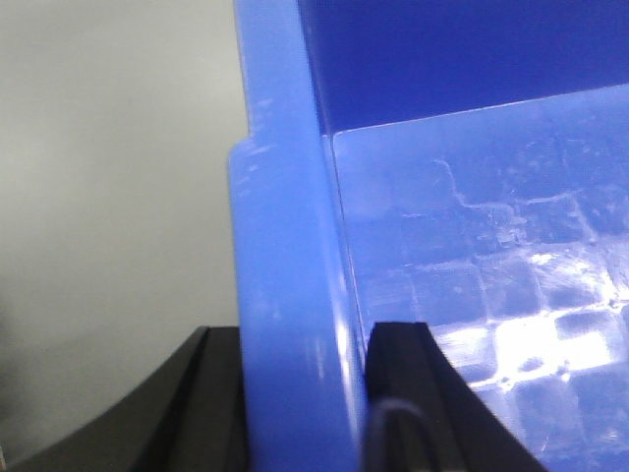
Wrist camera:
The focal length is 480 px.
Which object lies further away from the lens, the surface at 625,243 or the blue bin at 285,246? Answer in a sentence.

For the surface at 625,243 versus the blue bin at 285,246, the deeper object is the surface at 625,243.

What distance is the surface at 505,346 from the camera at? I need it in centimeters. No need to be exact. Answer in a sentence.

Seen from the camera, the surface at 505,346 lies at a depth of 25 cm.

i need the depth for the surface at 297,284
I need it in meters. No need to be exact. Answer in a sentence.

Seen from the camera, the surface at 297,284 lies at a depth of 0.08 m.

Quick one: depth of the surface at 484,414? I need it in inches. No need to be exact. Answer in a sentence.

The surface at 484,414 lies at roughly 3 in from the camera.

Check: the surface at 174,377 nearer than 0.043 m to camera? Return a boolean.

false

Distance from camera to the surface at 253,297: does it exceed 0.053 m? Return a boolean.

true

